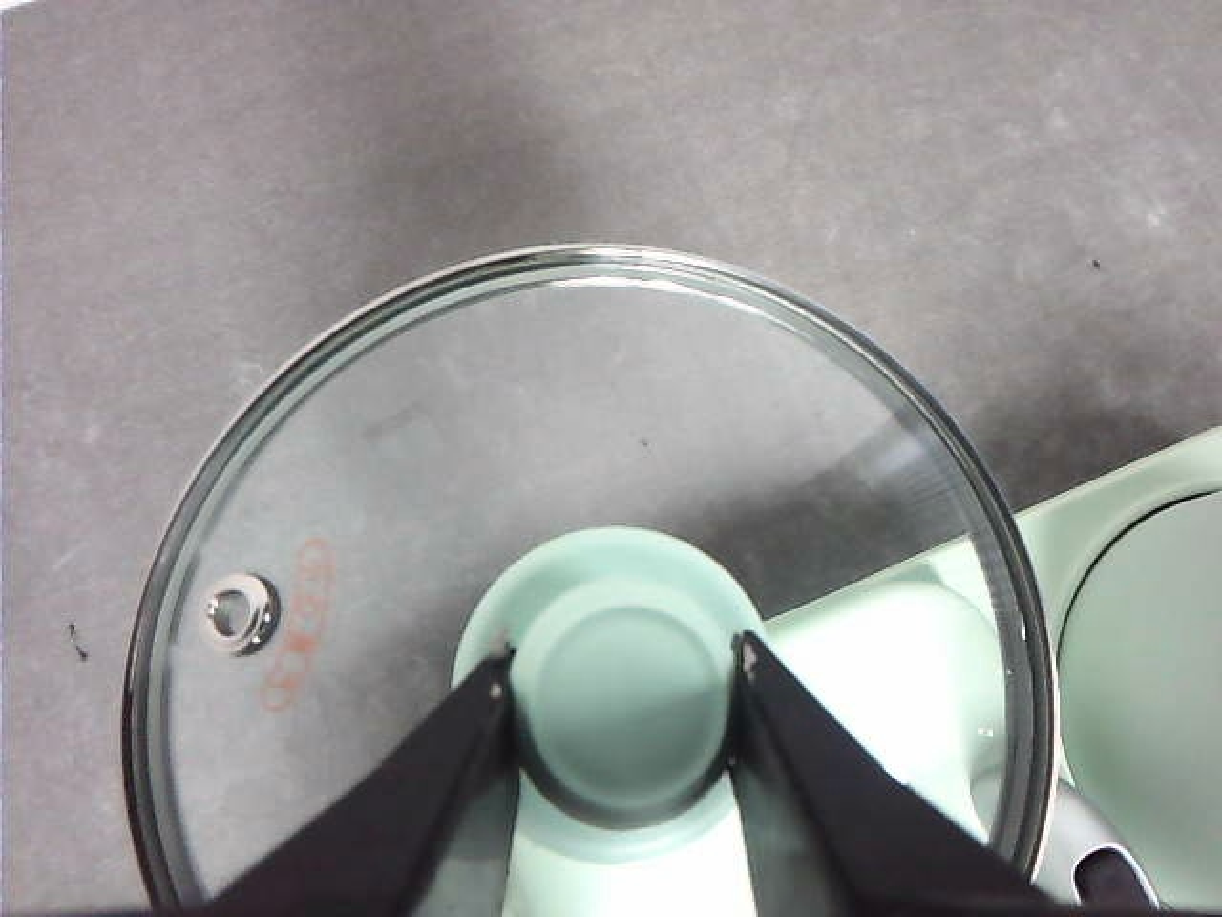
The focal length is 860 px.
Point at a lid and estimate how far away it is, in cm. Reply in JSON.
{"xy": [524, 400], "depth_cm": 36.4}
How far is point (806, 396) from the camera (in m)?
0.37
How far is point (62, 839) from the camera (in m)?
0.32
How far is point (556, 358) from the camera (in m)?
0.37
